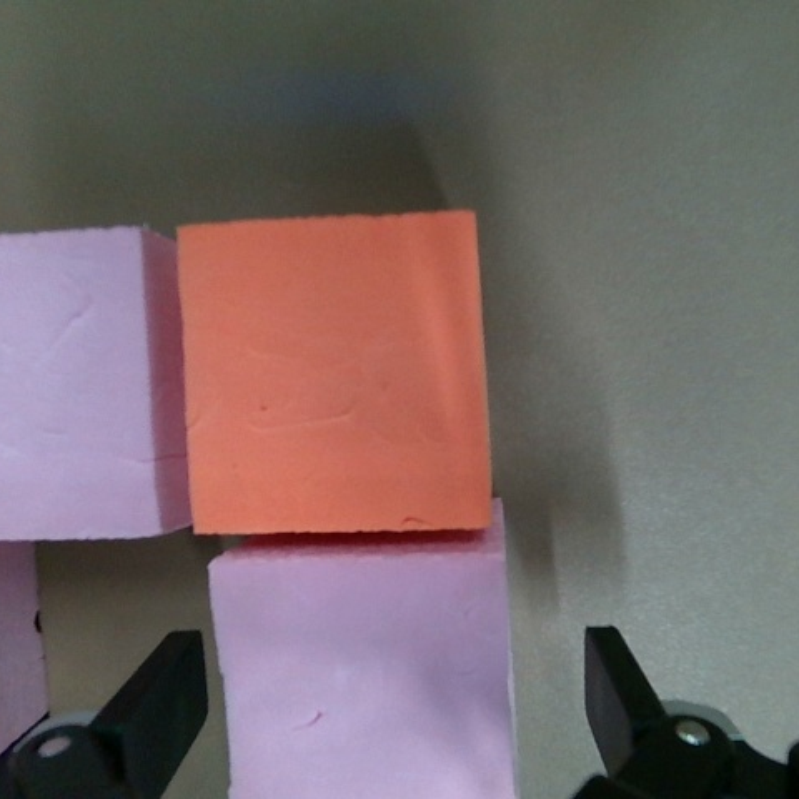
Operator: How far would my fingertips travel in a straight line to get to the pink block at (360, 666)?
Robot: The fingertips are 4.1 cm from the pink block at (360, 666).
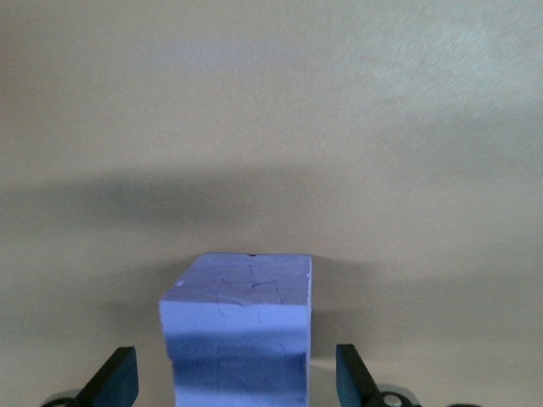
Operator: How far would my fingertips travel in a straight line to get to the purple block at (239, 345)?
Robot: The fingertips are 2.8 cm from the purple block at (239, 345).
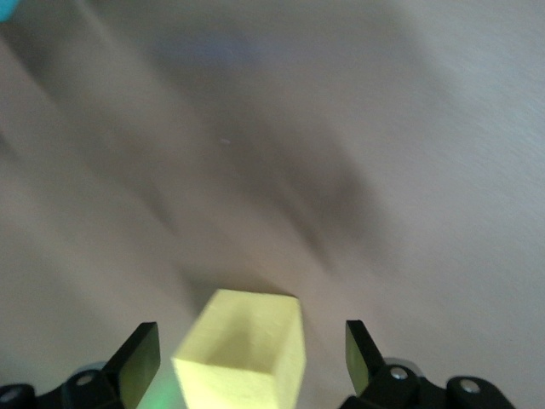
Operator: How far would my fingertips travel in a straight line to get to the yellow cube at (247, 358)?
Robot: The fingertips are 2.0 cm from the yellow cube at (247, 358).
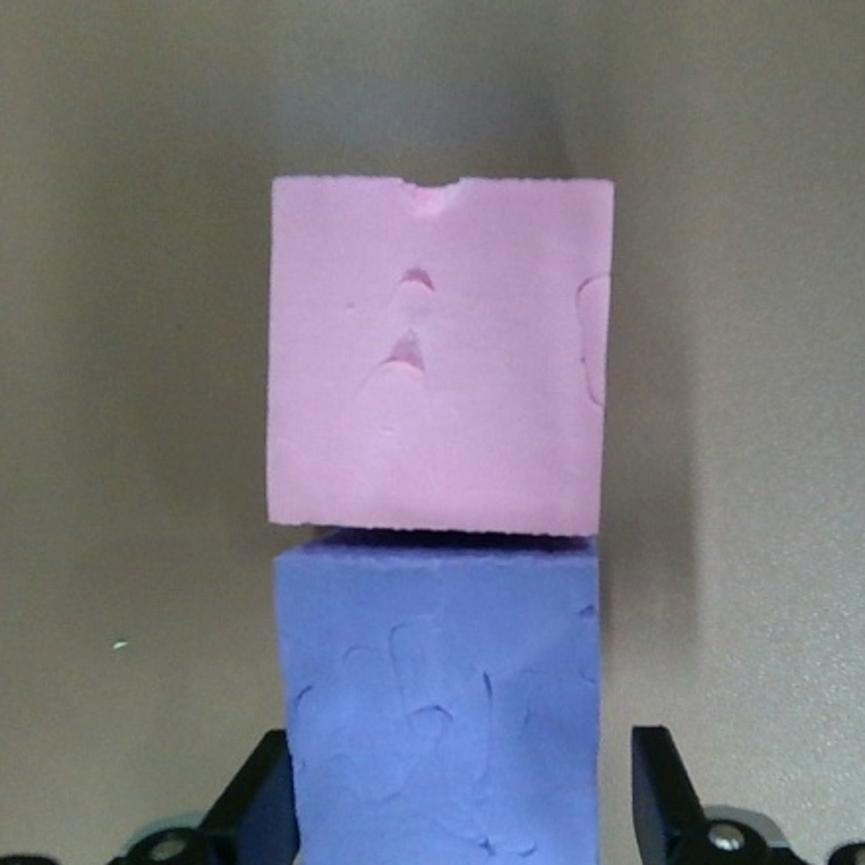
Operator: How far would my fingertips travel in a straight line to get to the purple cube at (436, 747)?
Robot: The fingertips are 2.7 cm from the purple cube at (436, 747).
